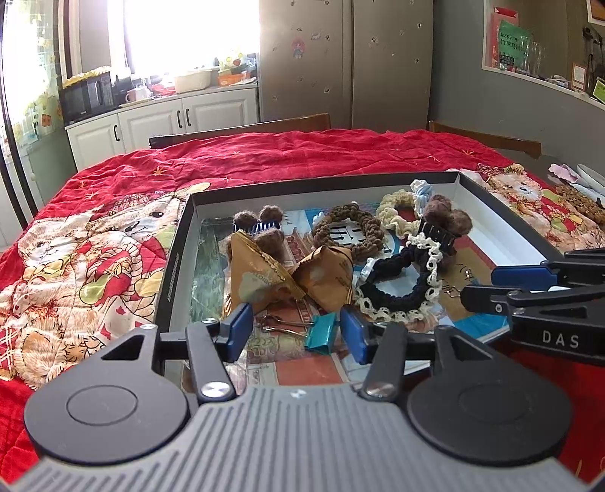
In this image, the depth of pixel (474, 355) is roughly 7.4 cm.
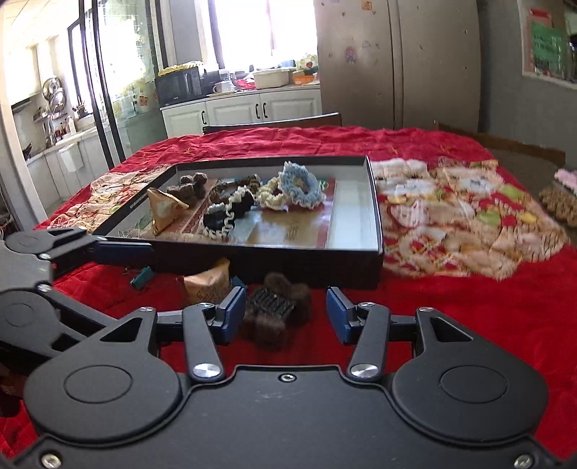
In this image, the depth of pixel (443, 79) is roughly 106.4 cm.
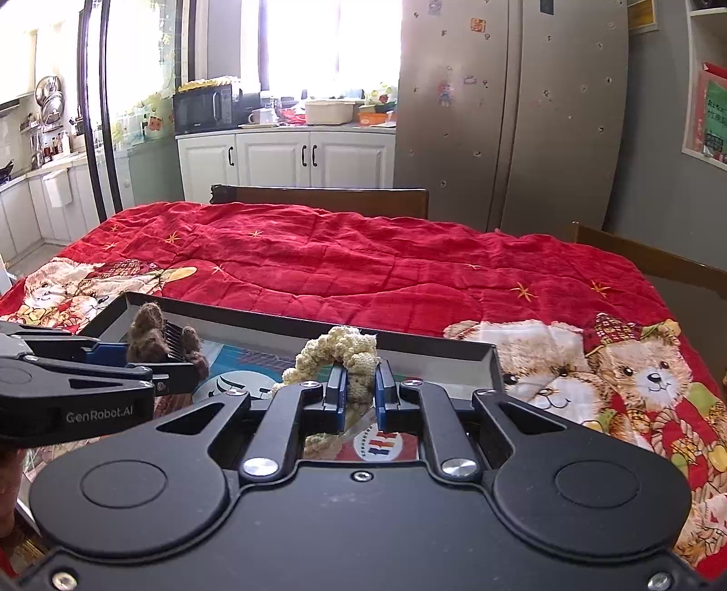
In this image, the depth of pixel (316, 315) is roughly 30.4 cm.
